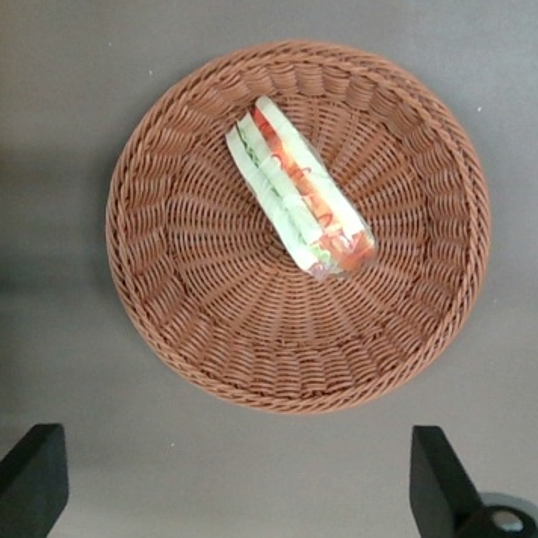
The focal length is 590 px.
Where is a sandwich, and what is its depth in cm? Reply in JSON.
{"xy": [298, 188], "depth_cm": 40.3}
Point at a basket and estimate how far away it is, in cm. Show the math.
Position in the image: (177, 330)
Edge pixels: (106, 228), (488, 228)
Apparent size = 488 - 106 = 382 px
True size ≈ 29.6 cm
Distance from the camera = focal length · true size / apparent size = 590 · 29.6 / 382 = 45.7 cm
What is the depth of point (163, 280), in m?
0.497
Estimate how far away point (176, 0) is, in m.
0.463
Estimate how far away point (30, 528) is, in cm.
12.7
